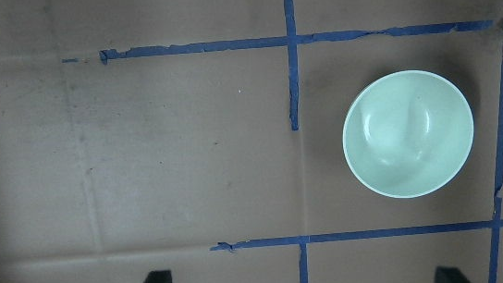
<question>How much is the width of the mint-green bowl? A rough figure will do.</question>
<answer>13 cm</answer>
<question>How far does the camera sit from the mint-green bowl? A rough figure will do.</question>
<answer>49 cm</answer>
